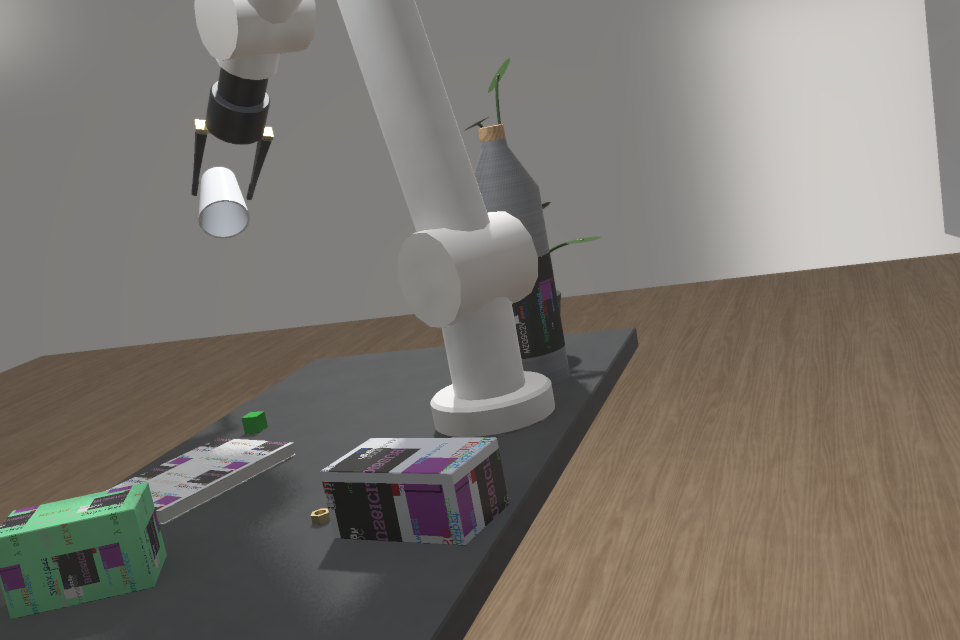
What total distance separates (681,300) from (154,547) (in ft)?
14.653

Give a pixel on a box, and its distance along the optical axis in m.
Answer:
(416, 490), 0.836 m

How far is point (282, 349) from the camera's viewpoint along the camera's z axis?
18.826 ft

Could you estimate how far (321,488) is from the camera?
3.358 ft

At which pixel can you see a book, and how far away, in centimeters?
(208, 473), 108.9 centimeters

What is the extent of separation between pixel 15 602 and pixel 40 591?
2.2 cm

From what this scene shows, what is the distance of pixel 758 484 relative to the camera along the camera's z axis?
2.785 metres

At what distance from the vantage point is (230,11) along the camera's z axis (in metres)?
1.226

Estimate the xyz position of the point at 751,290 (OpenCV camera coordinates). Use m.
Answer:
(1.334, -0.145, 5.093)

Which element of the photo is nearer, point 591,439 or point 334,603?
point 334,603

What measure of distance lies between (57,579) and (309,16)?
29.37 inches

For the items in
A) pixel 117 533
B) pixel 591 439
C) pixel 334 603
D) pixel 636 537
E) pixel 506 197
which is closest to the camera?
pixel 334 603

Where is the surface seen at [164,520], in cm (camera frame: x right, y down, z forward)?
(-30.6, 19.4, 100.5)

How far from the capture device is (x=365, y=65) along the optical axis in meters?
1.085

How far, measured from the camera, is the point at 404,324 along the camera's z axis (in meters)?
5.815

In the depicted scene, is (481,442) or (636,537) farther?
(636,537)

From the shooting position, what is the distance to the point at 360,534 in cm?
87.6

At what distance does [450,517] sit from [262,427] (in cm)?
50.4

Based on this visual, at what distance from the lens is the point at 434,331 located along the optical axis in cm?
548.3
